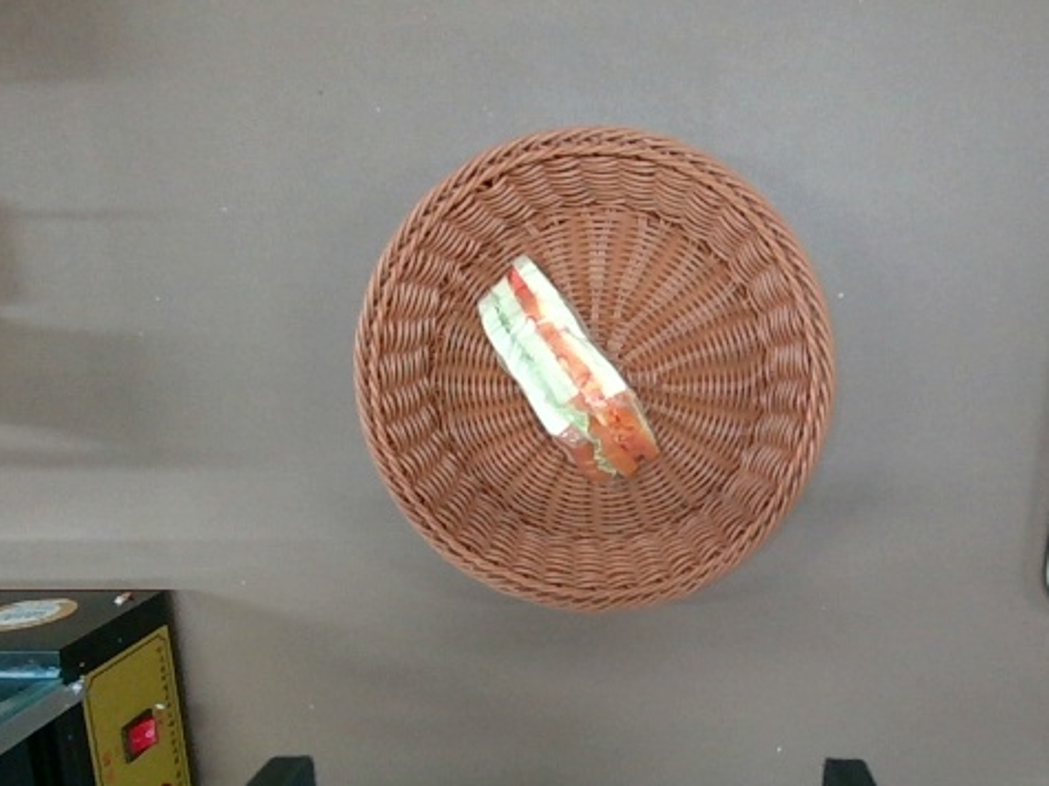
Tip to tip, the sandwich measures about 145 millimeters.
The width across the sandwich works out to 47 millimeters.
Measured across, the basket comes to 291 millimeters.
